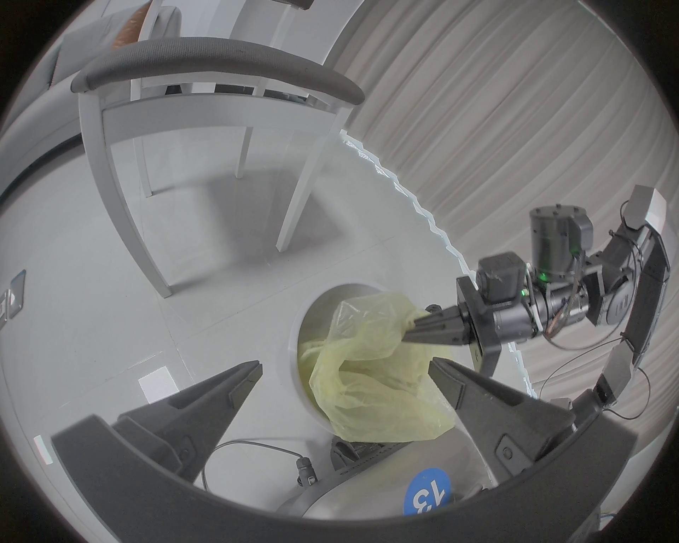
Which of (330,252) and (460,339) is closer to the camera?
(460,339)

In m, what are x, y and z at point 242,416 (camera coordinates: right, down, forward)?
(-0.202, 0.296, 0.286)

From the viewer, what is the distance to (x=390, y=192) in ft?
3.888

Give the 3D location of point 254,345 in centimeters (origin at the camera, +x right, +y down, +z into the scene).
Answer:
(-19.7, 16.7, 37.5)

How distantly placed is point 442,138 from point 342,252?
1.129 m

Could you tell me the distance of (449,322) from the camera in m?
0.159

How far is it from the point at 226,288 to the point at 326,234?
15.32 inches

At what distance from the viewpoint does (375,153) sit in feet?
4.408

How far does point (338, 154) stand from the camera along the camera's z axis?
1127 mm

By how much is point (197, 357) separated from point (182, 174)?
2.043 ft

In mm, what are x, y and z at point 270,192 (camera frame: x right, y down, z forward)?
(-270, -300, 636)

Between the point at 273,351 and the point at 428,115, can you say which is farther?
the point at 428,115

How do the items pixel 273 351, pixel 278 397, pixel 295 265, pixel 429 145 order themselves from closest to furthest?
pixel 278 397
pixel 273 351
pixel 295 265
pixel 429 145

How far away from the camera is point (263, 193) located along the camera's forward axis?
0.619 metres

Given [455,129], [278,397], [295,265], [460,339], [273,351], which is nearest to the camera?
[460,339]

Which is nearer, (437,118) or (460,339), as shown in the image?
(460,339)

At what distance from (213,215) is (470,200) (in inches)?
54.88

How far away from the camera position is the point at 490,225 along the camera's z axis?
974mm

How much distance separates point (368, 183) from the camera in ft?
3.570

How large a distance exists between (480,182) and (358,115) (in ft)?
3.587

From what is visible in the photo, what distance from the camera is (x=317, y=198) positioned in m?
0.755

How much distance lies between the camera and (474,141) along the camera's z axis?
0.850 m

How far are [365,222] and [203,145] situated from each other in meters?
0.841
